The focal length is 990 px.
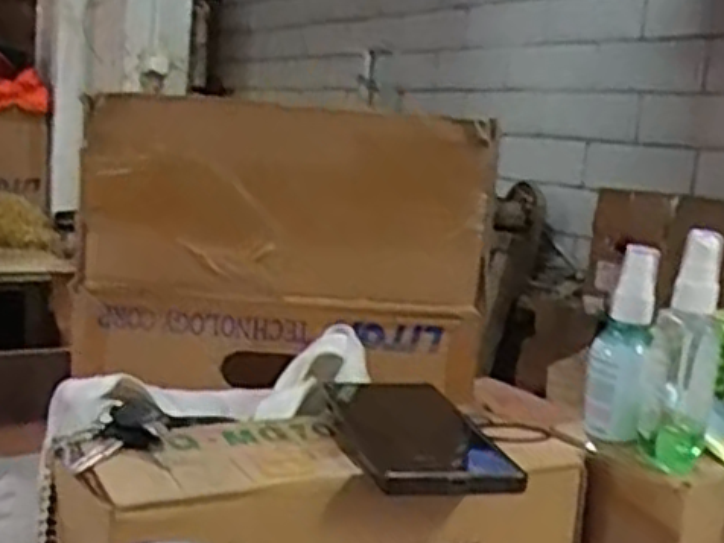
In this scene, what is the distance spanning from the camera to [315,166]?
0.741 metres

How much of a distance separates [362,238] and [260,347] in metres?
0.118

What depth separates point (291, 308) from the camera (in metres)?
0.753

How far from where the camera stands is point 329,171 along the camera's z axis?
2.441ft

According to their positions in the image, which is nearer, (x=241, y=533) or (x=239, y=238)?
(x=241, y=533)

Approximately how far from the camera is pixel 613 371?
0.606 m

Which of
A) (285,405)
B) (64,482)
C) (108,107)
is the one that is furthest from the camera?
(108,107)

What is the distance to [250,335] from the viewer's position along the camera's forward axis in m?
0.772

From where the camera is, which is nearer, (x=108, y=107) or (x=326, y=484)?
(x=326, y=484)

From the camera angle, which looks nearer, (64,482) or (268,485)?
(268,485)

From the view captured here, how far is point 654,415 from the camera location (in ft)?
1.938

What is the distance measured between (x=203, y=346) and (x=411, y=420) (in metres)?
0.176

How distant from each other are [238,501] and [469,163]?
14.02 inches

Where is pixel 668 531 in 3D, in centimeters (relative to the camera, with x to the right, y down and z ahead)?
(17.3, 14.7, 55.7)

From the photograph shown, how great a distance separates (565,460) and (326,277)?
262mm

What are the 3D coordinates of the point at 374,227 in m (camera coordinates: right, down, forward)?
(0.010, -0.034, 0.765)

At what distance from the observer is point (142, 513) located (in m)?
0.467

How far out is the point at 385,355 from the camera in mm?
786

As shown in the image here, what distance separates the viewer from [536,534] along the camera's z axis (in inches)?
22.61

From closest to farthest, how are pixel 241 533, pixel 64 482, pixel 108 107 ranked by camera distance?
pixel 241 533, pixel 64 482, pixel 108 107

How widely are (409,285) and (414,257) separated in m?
0.022

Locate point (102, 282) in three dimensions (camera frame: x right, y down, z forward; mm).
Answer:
(-202, 8, 768)

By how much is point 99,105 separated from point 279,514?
0.360 meters
